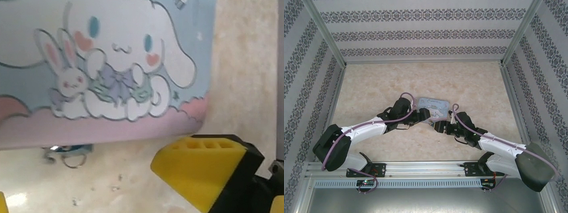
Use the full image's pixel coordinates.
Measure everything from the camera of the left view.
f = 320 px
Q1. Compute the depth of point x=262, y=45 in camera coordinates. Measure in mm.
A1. About 499mm

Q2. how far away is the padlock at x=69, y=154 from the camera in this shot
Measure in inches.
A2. About 8.4in

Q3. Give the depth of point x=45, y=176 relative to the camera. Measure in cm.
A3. About 20.0cm

